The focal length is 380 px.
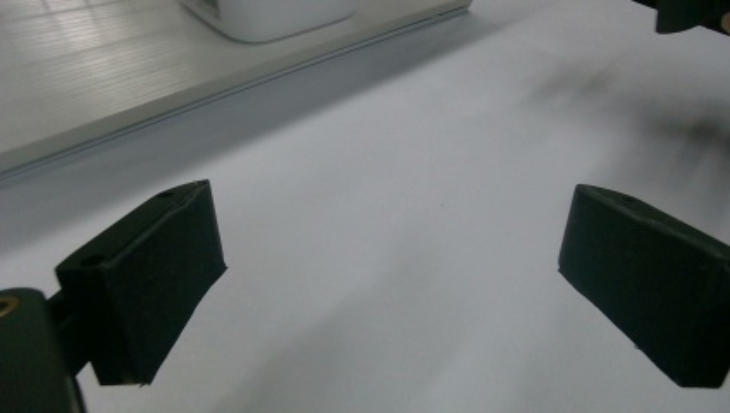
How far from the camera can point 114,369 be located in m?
0.065

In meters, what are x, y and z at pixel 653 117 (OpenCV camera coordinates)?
(0.228, -0.070, 0.293)

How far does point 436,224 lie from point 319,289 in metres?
0.070

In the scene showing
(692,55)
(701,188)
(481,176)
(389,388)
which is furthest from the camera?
(692,55)

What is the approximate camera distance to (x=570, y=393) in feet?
0.478

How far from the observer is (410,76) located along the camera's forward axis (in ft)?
0.920

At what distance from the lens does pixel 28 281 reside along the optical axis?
0.476 ft

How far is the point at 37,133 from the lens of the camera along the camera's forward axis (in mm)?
174

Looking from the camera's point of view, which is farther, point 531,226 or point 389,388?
point 531,226

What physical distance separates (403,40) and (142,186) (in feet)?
0.767

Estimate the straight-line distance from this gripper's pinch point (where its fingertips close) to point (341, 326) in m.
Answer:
0.064

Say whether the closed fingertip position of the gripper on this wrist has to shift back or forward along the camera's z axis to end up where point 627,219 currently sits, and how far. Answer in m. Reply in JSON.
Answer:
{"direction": "back", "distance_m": 0.034}

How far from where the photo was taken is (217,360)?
0.136 meters

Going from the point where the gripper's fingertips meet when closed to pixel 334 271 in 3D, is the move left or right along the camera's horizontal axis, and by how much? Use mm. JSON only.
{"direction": "left", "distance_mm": 23}

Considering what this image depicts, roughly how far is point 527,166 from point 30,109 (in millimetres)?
273

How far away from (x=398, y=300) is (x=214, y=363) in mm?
76

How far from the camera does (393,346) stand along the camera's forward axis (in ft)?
0.487

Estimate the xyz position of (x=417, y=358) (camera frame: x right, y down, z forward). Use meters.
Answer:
(0.021, 0.060, 0.147)

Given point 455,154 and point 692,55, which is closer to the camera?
point 455,154

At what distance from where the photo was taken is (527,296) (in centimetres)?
17.1

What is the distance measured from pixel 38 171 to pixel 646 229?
23.8 cm

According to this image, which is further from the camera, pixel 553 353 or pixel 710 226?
pixel 710 226

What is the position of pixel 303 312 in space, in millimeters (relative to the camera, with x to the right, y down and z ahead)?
(-25, 43, 153)

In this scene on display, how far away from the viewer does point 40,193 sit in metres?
0.171

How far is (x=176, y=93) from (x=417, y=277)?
0.537ft

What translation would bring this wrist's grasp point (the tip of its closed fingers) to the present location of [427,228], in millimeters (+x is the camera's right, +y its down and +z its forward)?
(22, 9, 78)

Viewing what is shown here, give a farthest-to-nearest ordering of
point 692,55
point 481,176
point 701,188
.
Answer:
point 692,55, point 701,188, point 481,176
